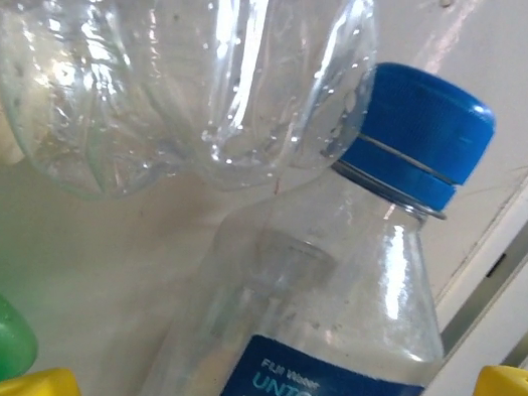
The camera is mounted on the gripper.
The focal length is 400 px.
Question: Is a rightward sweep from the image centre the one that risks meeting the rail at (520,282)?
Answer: yes

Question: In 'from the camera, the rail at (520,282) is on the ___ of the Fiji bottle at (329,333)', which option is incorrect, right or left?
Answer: left

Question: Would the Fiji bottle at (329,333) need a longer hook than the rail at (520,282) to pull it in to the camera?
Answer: no

